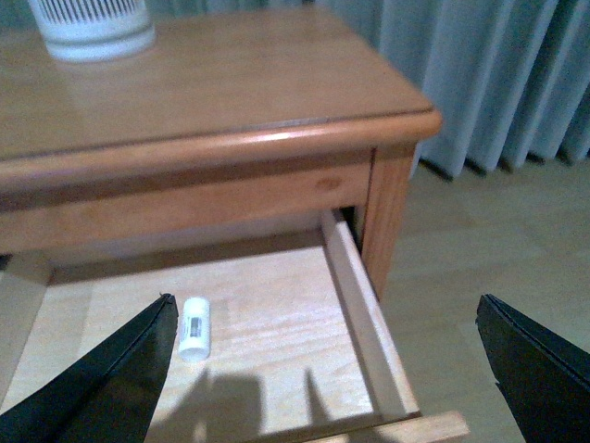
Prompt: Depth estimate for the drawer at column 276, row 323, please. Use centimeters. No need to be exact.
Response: 38 cm

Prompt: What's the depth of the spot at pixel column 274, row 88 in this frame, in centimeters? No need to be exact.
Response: 33 cm

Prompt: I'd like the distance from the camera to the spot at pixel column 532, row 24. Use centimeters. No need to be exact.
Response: 81 cm

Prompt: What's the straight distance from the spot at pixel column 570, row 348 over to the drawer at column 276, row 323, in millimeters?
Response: 324 mm

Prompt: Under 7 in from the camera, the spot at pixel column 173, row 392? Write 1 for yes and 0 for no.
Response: 0

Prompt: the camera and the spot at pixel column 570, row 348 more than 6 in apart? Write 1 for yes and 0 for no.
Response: 0

